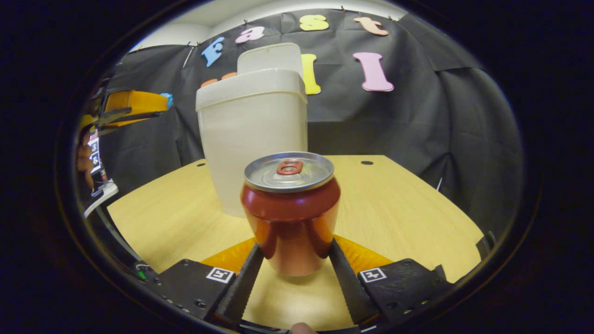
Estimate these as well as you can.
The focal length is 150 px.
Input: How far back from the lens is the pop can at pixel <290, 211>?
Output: 7.4 centimeters
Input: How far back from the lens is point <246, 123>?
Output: 21.4 centimeters
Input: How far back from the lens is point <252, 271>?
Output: 8.3 centimeters
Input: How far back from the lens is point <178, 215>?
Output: 27.3 centimeters
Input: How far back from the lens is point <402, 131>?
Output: 59.1 centimeters
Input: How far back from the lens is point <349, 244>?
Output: 11.2 centimeters
